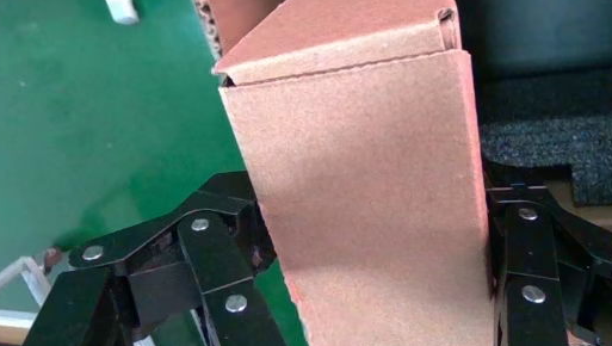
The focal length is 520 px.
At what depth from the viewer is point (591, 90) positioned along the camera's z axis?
1.201ft

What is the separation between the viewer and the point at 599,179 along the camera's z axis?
35.2cm

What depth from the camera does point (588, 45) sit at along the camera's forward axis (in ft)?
1.306

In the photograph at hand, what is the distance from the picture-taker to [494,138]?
0.367 meters
